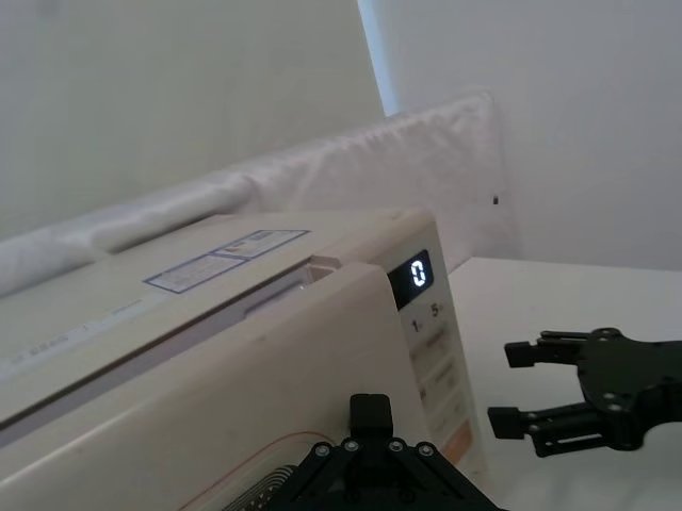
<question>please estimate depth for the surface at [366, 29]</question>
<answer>about 85.1 centimetres</answer>
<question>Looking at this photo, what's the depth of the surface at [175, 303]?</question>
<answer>about 20.6 centimetres</answer>
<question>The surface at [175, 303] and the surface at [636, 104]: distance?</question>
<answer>about 75.7 centimetres</answer>
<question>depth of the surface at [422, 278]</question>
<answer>about 25.2 centimetres</answer>
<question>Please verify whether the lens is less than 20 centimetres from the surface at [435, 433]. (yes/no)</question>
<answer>no</answer>
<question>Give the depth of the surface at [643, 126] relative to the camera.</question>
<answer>about 66.8 centimetres</answer>
